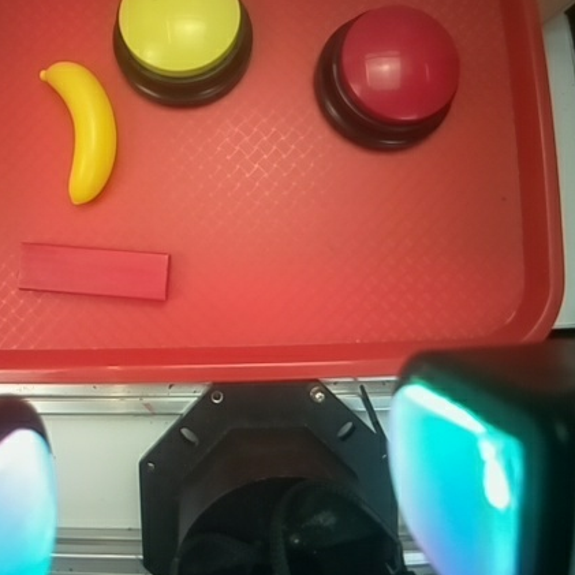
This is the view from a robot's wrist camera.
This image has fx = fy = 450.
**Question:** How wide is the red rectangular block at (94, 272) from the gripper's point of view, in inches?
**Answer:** I'd estimate 1 in.

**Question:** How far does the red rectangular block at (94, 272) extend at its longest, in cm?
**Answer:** About 9 cm.

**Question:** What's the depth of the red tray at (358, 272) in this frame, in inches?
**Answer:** I'd say 11 in.

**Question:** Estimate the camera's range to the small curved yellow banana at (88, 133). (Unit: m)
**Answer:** Around 0.27 m.

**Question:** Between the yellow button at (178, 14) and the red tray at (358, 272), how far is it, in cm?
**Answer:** Around 19 cm.

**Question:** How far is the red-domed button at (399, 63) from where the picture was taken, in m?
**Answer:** It's 0.26 m away.

